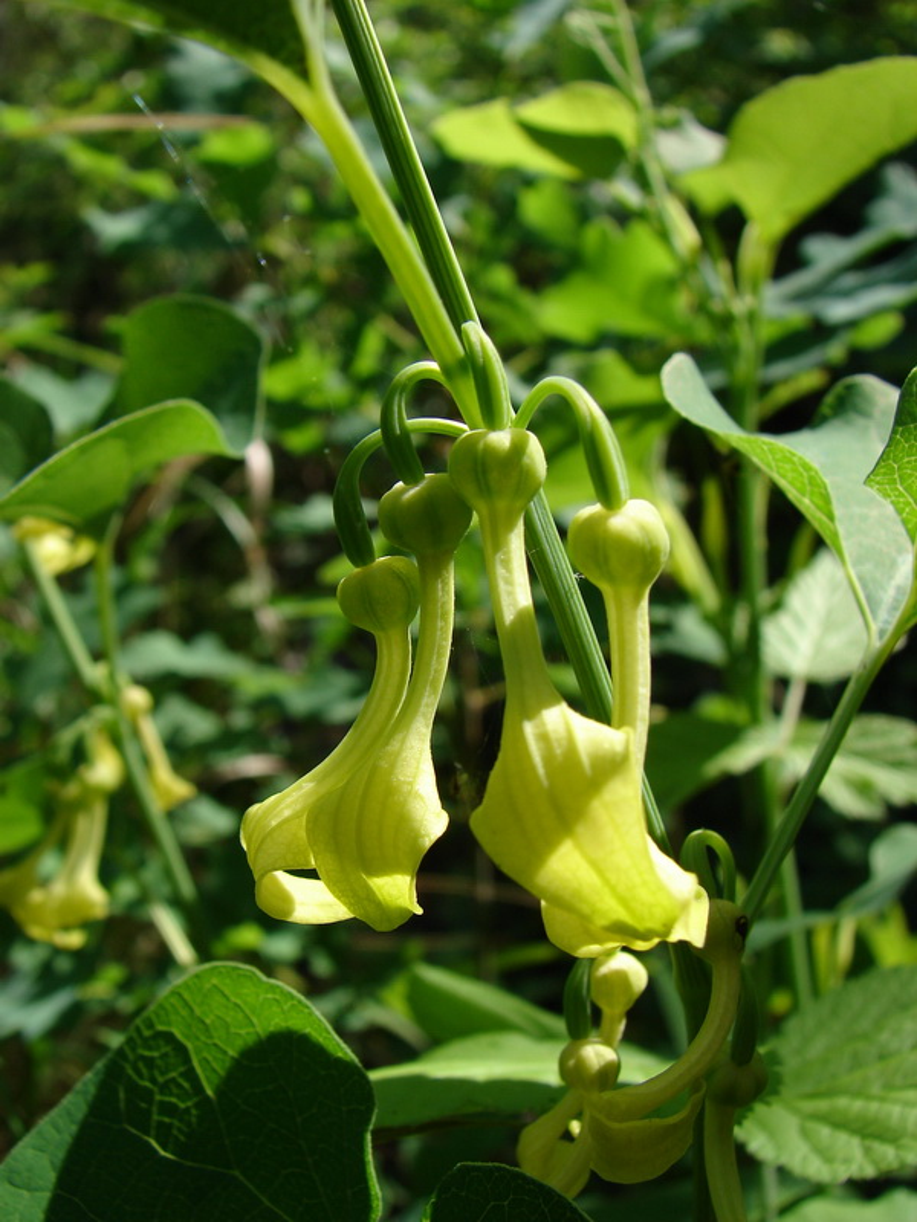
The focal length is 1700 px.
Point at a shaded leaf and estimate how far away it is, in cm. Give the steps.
Pixel: (483, 1080)
Edges: (376, 1095), (667, 1062)
Size in pixels = sqrt((667 - 376)^2 + (1095 - 1062)^2) = 293 px
Real size ≈ 2.0 cm
Depth = focal length * real size / size in pixels = 1700 * 2.0 / 293 = 11.6 cm
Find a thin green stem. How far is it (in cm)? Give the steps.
Pixel: (813, 781)
Edges: (746, 912), (893, 634)
Size in pixels = sqrt((893 - 746)^2 + (912 - 634)^2) = 314 px
Real size ≈ 1.9 cm
Depth = focal length * real size / size in pixels = 1700 * 1.9 / 314 = 10.3 cm
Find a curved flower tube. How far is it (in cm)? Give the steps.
Pixel: (560, 755)
Edges: (468, 434), (615, 943)
Size in pixels = sqrt((615 - 468)^2 + (943 - 434)^2) = 530 px
Real size ≈ 2.6 cm
Depth = focal length * real size / size in pixels = 1700 * 2.6 / 530 = 8.3 cm
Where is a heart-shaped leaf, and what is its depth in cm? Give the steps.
Pixel: (194, 362)
Edges: (127, 321), (259, 400)
Size in pixels = sqrt((259 - 127)^2 + (400 - 321)^2) = 154 px
Real size ≈ 1.3 cm
Depth = focal length * real size / size in pixels = 1700 * 1.3 / 154 = 14.4 cm
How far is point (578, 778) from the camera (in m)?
0.083
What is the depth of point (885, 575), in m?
0.114
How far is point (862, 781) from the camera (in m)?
0.170
